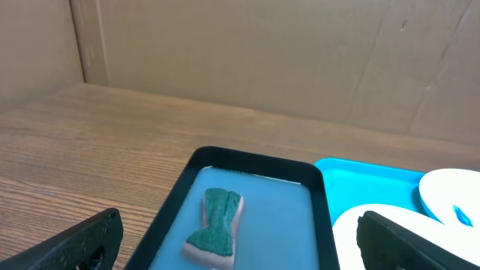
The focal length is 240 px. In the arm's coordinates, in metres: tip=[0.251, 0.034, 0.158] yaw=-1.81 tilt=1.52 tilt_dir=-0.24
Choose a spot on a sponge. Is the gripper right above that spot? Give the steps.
Sponge: pixel (216, 226)
Going straight down, the gripper lands: below the picture
Offset right in the picture ≈ -0.009 m
Offset up in the picture ≈ 0.114 m
Picture right, in the arm's axes = (cos(yaw), sin(yaw)) = (cos(-1.81), sin(-1.81)) = (-0.237, -0.972)
Picture up, in the arm's axes = (-sin(yaw), cos(yaw)) = (0.972, -0.237)
Move = offset right * picture right + offset up * picture up = -0.009 * (-0.237, -0.972) + 0.114 * (0.972, -0.237) = (0.113, -0.018) m
Goal = tip + move = (0.251, 0.034) + (0.113, -0.018) = (0.364, 0.016) m
Length of the move = sqrt(0.113^2 + (-0.018)^2) = 0.114 m
Lined up (within 0.02 m)? 0.114 >= 0.02, so no
